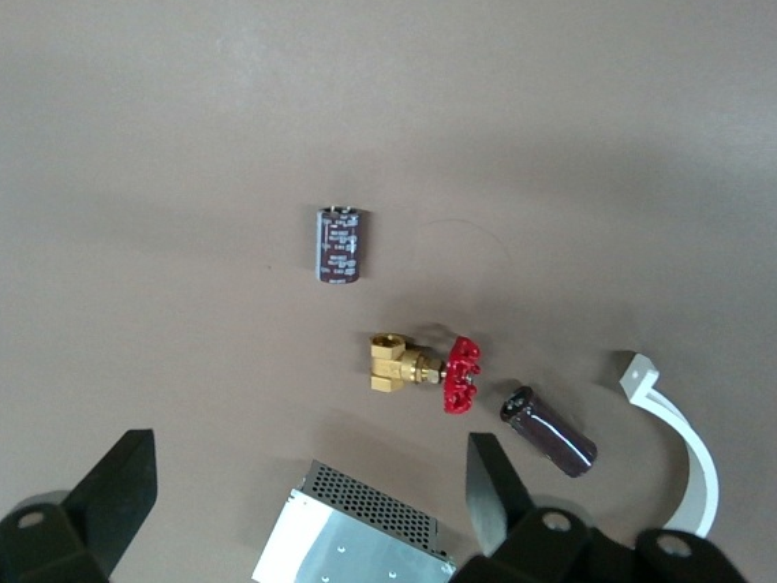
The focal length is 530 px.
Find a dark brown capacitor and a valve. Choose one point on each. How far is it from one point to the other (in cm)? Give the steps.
Dark brown capacitor: at (526, 411), depth ~ 34.6 cm
Valve: at (399, 363), depth ~ 35.7 cm
Gap across the image ~ 8.7 cm
Depth gap = 35.7 - 34.6 = 1.1 cm
Total distance = sqrt(gap across the image**2 + depth gap**2) = sqrt(8.7**2 + 1.1**2) = 8.8 cm
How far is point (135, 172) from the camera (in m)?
0.38
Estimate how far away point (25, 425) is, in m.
0.46
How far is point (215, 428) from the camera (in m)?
0.43
